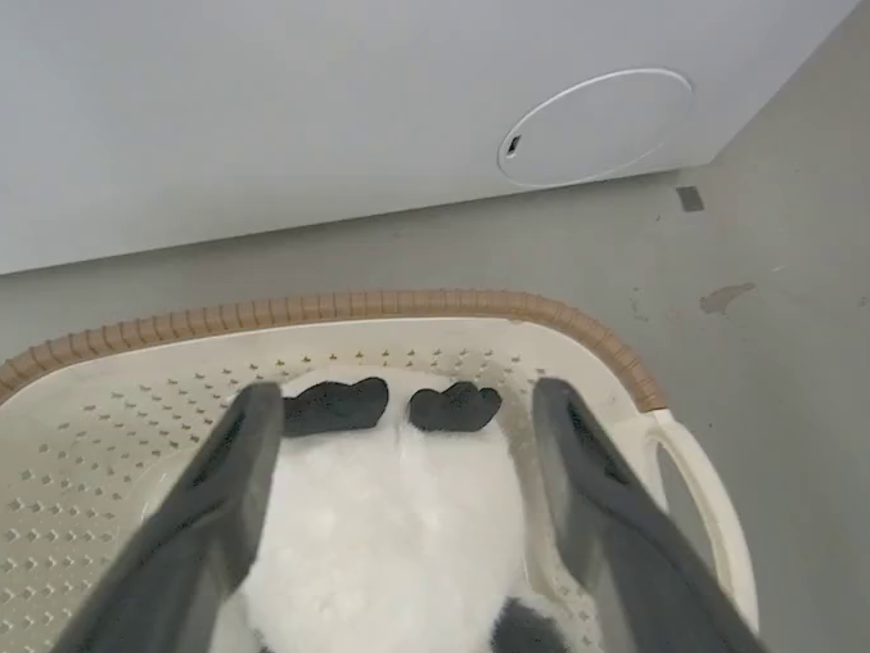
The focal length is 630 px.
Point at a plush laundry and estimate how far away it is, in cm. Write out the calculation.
Position in the image: (377, 534)
Edges: (252, 633), (526, 558)
Span in pixels = √((526 - 252)² + (633 - 558)²) = 284 px
Actual span ≈ 12.8 cm
Depth = focal length · actual span / span in pixels = 630 · 12.8 / 284 = 28.4 cm
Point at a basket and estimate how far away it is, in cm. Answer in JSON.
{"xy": [30, 483], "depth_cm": 28.6}
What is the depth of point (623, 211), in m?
0.455
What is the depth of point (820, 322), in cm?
44.2
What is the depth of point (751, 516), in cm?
40.3
